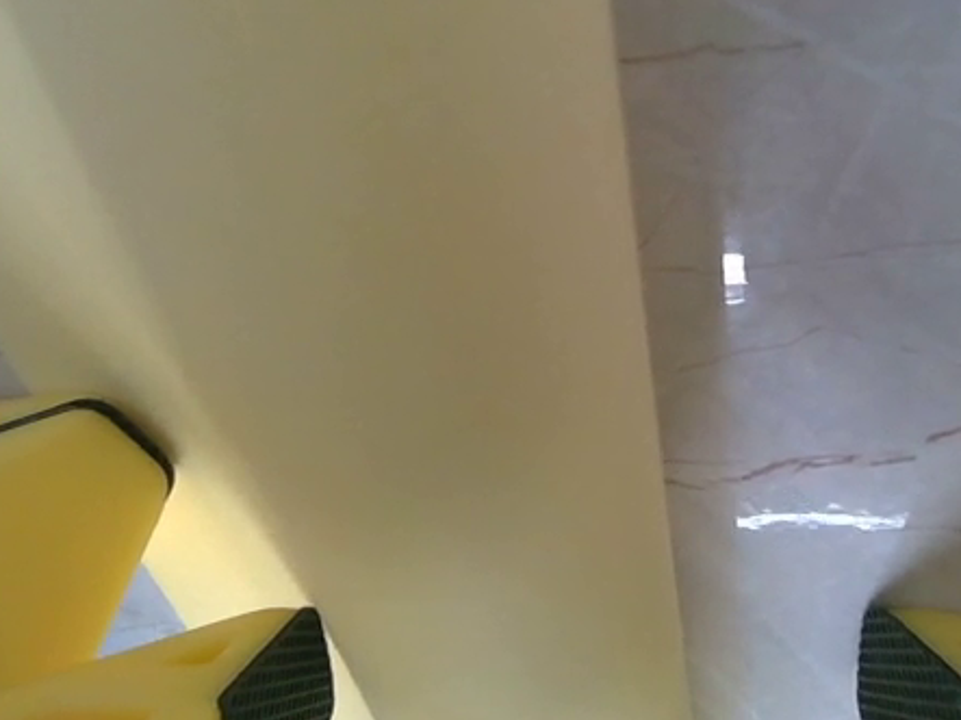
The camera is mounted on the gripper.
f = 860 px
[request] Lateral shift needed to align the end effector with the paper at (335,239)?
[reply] Left: 0.024 meters.
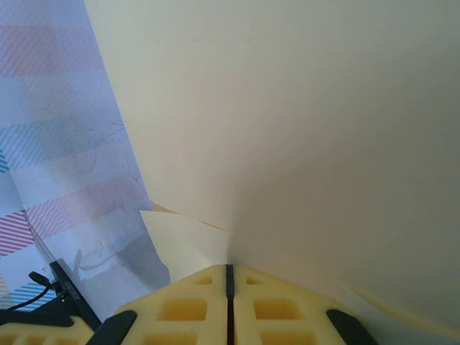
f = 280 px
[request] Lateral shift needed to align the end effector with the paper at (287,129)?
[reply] Right: 0.012 meters.
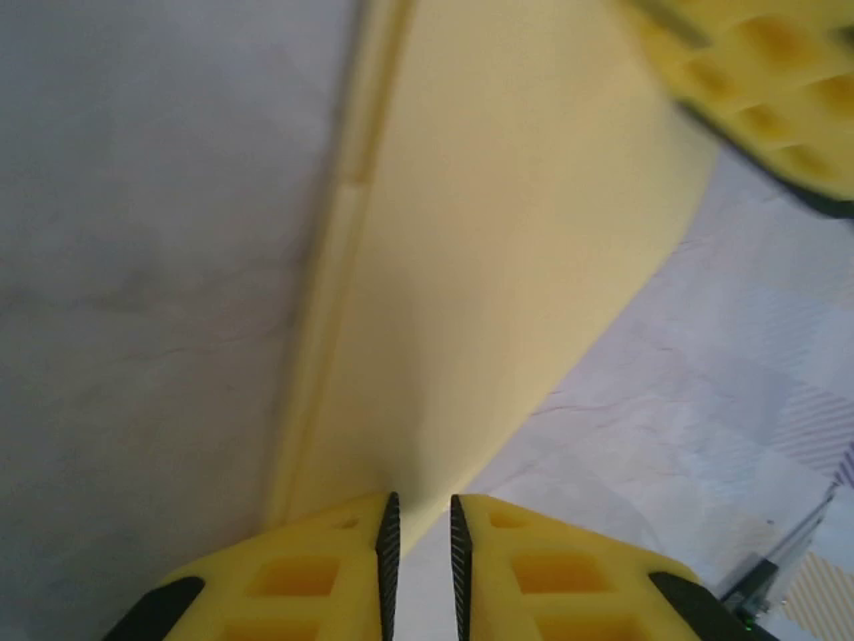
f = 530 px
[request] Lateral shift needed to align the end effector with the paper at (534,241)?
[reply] Right: 0.020 meters.
